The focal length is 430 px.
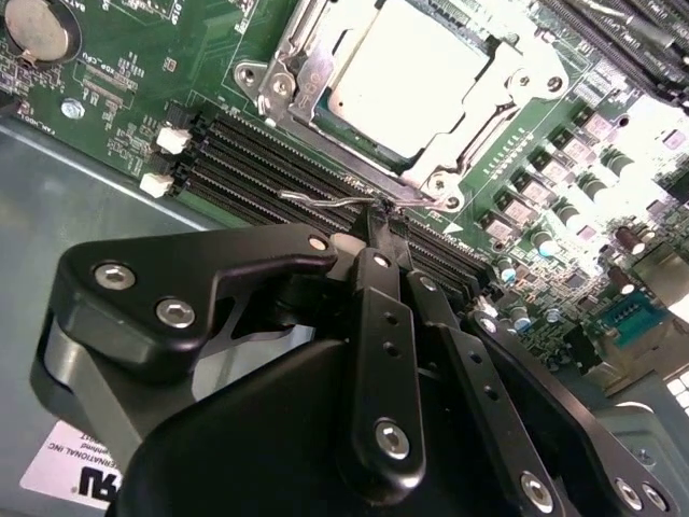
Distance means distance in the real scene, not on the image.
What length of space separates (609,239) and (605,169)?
3.5 cm

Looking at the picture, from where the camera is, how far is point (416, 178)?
0.542 ft

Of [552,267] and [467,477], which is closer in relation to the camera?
[467,477]

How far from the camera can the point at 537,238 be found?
183 mm

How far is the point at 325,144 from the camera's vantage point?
16.4 cm

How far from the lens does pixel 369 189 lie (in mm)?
175

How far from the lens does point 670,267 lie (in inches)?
6.99

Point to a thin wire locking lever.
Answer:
[327, 203]

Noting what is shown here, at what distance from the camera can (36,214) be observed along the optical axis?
18.1 centimetres

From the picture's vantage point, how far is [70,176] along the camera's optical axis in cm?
16.9

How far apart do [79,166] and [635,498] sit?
19.9cm

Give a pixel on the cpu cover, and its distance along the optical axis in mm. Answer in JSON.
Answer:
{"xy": [474, 113], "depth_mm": 151}

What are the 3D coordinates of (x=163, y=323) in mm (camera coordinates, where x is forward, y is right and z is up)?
(69, -29, -11)

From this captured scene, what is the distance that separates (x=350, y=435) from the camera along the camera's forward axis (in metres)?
0.06

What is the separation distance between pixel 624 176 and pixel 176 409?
171 mm

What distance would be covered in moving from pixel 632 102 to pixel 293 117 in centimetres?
12.3

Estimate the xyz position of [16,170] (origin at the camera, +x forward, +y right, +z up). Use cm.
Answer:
(16.9, -13.1, 3.4)

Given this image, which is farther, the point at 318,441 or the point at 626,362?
the point at 626,362

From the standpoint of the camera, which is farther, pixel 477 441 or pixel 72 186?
pixel 72 186
